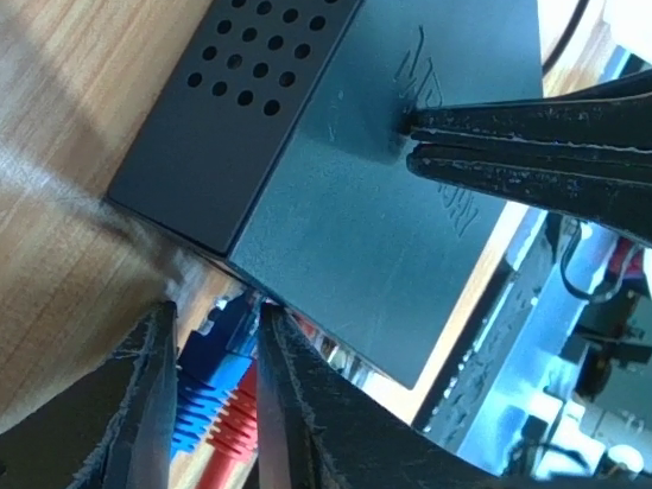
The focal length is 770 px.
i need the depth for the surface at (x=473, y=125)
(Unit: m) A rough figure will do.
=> About 0.14 m.
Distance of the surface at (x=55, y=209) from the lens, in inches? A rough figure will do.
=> Somewhere near 4 in.
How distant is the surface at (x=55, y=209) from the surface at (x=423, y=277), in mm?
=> Roughly 109 mm.
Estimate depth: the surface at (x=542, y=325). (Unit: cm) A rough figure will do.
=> The surface at (x=542, y=325) sits about 70 cm away.
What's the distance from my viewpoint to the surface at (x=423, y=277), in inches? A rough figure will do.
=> It's about 8 in away.
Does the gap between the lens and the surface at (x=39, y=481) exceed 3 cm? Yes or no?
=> yes
